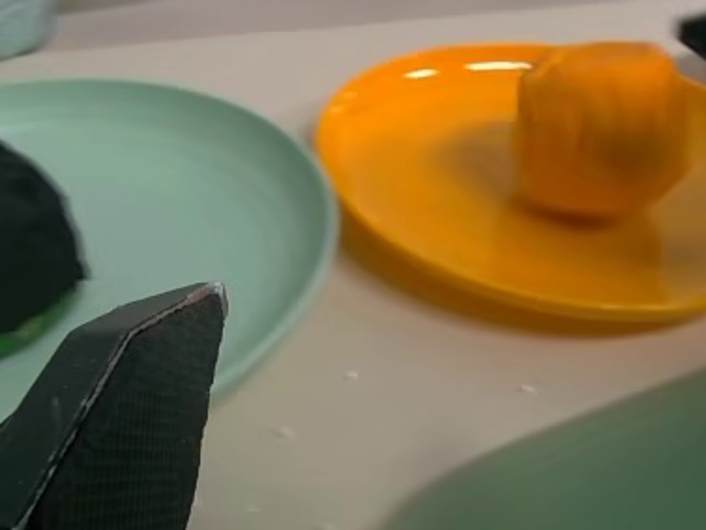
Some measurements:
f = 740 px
Depth of the spot at pixel (667, 66) from the viewer?
That's 24.2 cm.
Is the yellow plate located at (446, 195) set back farther from the camera than the orange-yellow fruit located at (602, 128)?
yep
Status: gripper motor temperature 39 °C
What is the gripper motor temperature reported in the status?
The gripper motor temperature is 39 °C.
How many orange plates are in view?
One
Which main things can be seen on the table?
Green plates, an orange plate, a rounded orange object and a dark object
what is distance of the spot at pixel (201, 109) to the camera
The depth is 29.6 cm.
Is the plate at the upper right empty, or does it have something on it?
It has something on it
